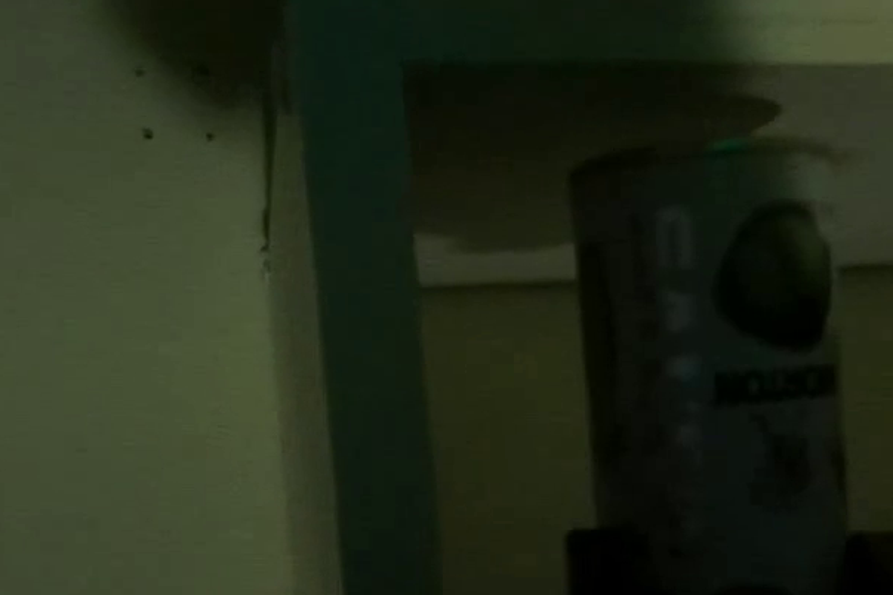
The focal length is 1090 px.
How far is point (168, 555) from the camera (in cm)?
52.2
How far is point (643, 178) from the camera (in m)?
0.152
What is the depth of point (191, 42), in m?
0.485
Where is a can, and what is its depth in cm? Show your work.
Pixel: (705, 219)
Endpoints: (594, 459), (841, 448)
Size in pixels = √((841 - 594)² + (459 - 448)²) = 247 px
Actual size ≈ 3.6 cm
Depth = focal length · actual size / size in pixels = 1090 · 3.6 / 247 = 15.9 cm
